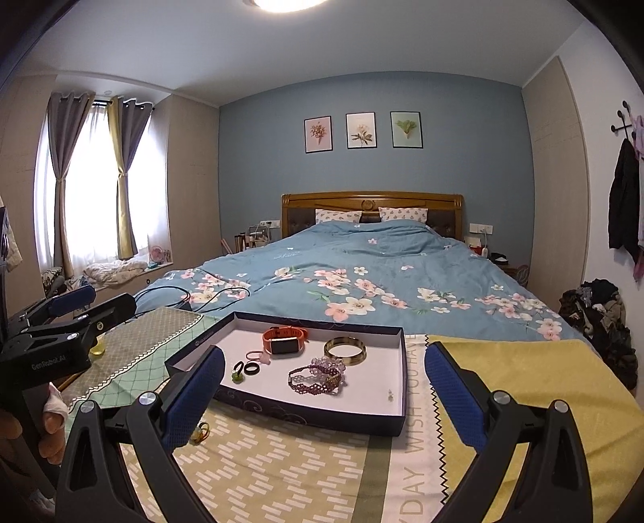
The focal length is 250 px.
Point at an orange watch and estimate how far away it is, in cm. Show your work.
Pixel: (280, 340)
Edges: (262, 340), (305, 340)
Apparent size = 305 - 262 = 43 px
Physical size ≈ 6.4 cm
Depth = focal length * physical size / apparent size = 250 * 6.4 / 43 = 37.2 cm
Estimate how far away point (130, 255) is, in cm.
196.0
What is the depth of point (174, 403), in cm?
6.3
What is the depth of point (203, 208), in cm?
258.5
